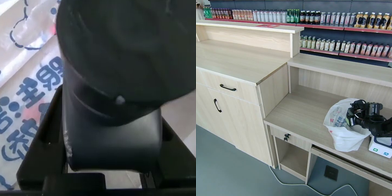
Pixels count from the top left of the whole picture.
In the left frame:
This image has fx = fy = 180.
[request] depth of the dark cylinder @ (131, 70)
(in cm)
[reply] Looks like 4.5 centimeters.
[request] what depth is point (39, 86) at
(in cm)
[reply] The camera is 16.6 centimeters from point (39, 86).
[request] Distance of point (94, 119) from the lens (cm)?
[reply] I'd say 6.3 centimeters.
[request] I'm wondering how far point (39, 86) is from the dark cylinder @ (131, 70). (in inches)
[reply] It comes to 5.4 inches.
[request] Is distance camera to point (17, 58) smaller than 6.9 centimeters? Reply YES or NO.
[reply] NO
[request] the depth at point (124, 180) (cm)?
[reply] Estimated at 15.7 centimeters.
